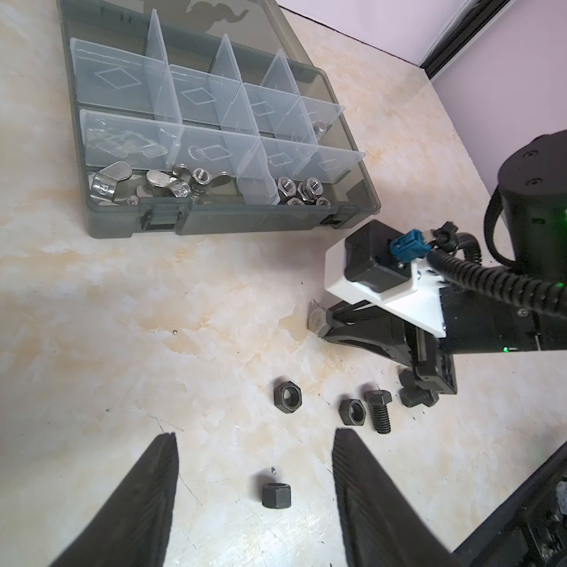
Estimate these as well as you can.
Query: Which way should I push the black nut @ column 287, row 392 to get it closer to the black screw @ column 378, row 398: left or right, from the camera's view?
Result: Right
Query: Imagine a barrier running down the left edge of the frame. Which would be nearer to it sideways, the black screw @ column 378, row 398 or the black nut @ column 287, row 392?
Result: The black nut
